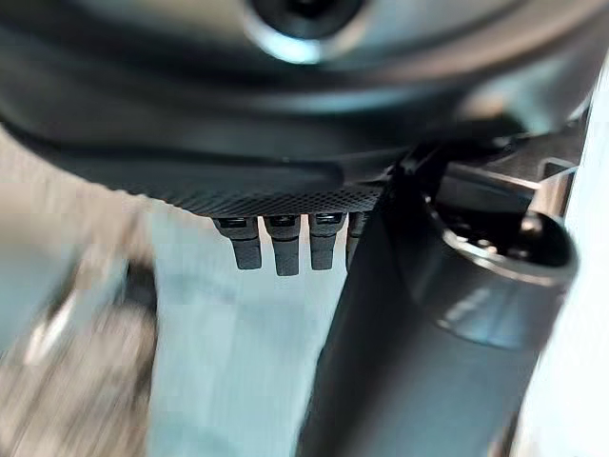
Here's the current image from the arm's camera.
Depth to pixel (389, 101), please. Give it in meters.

approximately 0.051 meters

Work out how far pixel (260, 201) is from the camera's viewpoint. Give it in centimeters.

approximately 8.4 centimeters

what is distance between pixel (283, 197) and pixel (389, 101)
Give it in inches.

approximately 1.6 inches

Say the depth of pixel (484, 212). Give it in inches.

approximately 2.3 inches

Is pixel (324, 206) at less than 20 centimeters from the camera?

yes

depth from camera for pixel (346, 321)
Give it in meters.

approximately 0.075 meters

